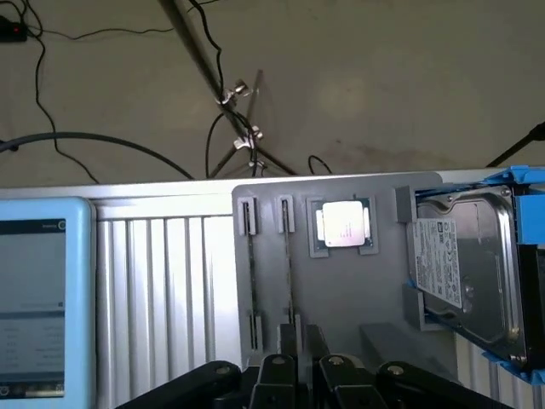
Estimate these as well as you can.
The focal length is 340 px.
Which side of the image, left or right, is nearer to the hard drive?
right
If I nudge the hard drive away from the processor chip at (345, 227), which way does it travel in the photo, right or left?
right
